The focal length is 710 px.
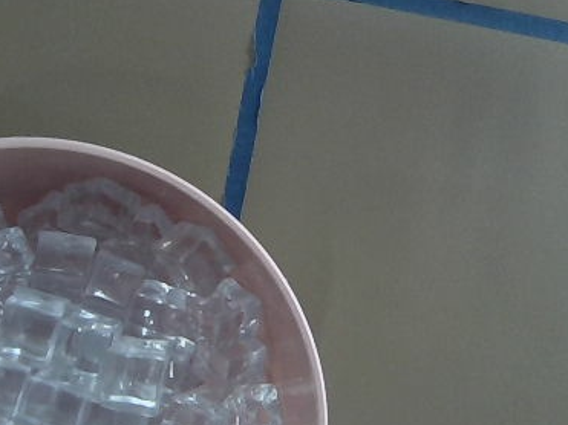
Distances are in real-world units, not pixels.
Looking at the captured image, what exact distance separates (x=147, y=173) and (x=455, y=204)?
164 millimetres

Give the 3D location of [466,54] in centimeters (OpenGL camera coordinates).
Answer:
(8.8, 7.6, -34.0)

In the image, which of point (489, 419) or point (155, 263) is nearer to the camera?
point (155, 263)

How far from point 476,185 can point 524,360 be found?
0.292 feet

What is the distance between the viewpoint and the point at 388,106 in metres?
0.339

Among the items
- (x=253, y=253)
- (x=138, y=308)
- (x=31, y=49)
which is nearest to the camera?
(x=253, y=253)

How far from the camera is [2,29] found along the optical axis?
0.333 metres

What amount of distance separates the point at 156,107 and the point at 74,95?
3.9 centimetres

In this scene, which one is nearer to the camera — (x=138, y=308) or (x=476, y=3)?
(x=138, y=308)

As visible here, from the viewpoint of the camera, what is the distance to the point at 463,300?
344 mm

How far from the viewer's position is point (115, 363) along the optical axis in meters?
0.276

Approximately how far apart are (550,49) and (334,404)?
20.1cm

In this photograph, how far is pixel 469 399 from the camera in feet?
1.135

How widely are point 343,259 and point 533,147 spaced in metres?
0.107

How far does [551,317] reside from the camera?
34.6 centimetres

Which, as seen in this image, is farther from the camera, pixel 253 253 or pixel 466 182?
pixel 466 182

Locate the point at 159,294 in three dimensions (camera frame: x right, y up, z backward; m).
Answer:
(-0.051, -0.034, -0.292)

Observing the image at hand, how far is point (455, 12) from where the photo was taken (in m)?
0.339

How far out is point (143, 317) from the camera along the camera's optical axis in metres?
0.289

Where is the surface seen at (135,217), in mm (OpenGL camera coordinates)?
(-61, -2, -293)

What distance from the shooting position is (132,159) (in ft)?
0.787

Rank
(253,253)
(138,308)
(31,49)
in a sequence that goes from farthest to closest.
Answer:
1. (31,49)
2. (138,308)
3. (253,253)

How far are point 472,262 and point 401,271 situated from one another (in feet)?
0.114
